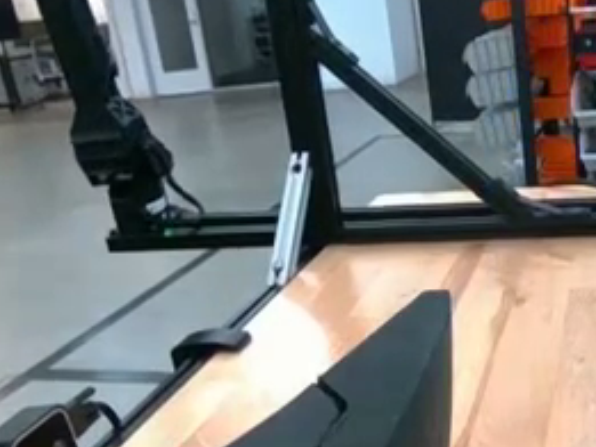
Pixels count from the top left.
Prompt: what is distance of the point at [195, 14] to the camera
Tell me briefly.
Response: Its depth is about 16.9 feet.

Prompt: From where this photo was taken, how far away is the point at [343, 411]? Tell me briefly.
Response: That's 0.2 feet.

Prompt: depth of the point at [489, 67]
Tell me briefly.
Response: 8.9 feet from the camera.

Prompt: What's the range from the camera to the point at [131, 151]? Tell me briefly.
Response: Close to 2.9 feet.

